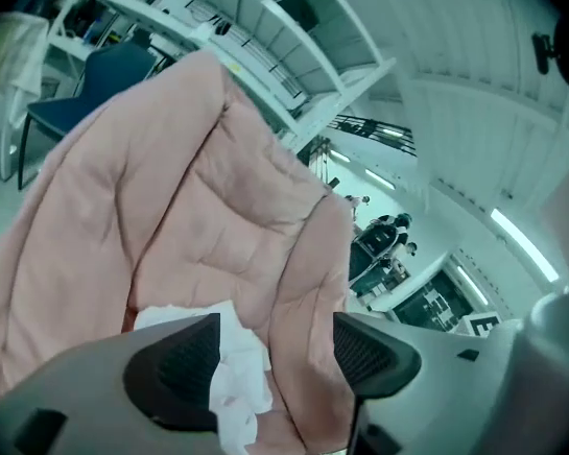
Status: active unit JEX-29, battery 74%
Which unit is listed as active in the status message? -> The active unit is JEX-29.
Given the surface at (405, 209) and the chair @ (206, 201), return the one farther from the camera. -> Looks like the surface at (405, 209).
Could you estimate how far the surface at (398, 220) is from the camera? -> That's 56.7 in.
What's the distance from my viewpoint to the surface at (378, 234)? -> Approximately 58.1 in.
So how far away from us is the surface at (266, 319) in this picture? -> Roughly 15.2 in from the viewpoint.
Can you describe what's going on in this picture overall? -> The view is a tilted, wide-angle look at a large piece of padded pink fabric with a crumpled white cloth or paper on it, with dark gripper fingers at the bottom edge. Behind it is a big indoor space with a white ceiling, strip lights, a dark blue chair and a few people in the distance.
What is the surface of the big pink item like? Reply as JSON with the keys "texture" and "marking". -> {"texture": "soft, padded and wrinkled", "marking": "long seams or creases"}
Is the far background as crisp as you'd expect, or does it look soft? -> The far background looks soft and somewhat blurry.
